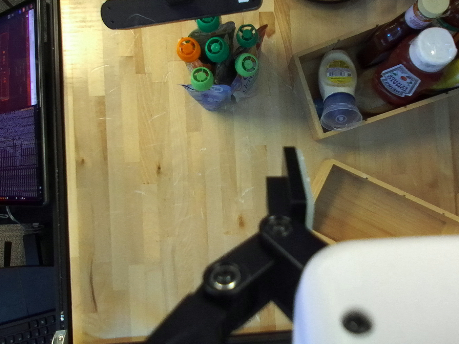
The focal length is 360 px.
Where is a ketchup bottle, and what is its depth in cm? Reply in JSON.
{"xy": [409, 72], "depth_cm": 49.4}
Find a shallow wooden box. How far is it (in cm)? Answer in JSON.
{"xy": [305, 60], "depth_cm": 60.9}
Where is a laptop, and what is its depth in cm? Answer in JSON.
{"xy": [5, 305], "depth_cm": 80.7}
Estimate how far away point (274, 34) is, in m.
0.644
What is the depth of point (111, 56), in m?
0.634
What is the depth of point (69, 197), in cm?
62.5
